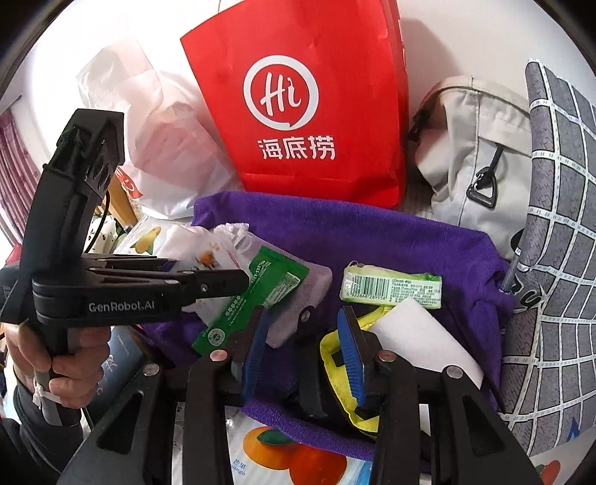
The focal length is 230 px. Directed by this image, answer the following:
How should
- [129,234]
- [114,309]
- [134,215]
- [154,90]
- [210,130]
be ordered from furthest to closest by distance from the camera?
[134,215]
[129,234]
[210,130]
[154,90]
[114,309]

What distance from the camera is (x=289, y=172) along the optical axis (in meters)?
0.265

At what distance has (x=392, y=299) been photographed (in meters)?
0.146

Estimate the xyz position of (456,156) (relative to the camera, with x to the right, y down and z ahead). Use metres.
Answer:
(0.152, -0.096, 0.175)

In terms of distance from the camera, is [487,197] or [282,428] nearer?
[282,428]

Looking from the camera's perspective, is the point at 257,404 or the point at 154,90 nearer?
the point at 257,404

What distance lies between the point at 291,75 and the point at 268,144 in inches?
3.58

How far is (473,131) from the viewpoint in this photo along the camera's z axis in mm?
147

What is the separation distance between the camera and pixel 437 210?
0.234 meters

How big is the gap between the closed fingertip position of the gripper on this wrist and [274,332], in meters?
0.072

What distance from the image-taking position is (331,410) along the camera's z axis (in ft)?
0.434

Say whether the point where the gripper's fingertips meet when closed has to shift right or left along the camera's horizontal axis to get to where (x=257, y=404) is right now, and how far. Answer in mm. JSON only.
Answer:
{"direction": "left", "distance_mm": 31}

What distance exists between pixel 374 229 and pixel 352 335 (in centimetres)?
15.7

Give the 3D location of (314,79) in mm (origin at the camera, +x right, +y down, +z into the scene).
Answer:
(10, -158, 164)

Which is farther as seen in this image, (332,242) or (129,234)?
(129,234)

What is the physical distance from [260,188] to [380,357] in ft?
0.937

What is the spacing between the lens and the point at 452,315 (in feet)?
0.536

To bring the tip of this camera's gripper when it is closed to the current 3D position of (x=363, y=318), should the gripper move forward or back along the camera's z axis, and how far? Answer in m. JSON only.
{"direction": "forward", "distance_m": 0.028}

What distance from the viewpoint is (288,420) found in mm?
119

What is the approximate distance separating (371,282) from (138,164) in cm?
31.5

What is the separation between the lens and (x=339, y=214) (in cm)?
24.1

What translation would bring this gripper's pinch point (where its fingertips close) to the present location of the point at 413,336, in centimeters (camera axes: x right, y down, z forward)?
(6.2, 1.0, -1.5)

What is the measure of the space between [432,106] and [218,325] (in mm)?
313

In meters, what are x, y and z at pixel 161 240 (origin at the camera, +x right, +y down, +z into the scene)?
(-0.239, -0.023, 0.335)

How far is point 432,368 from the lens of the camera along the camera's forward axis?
0.327ft

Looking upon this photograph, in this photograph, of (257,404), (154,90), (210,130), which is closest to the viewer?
(257,404)
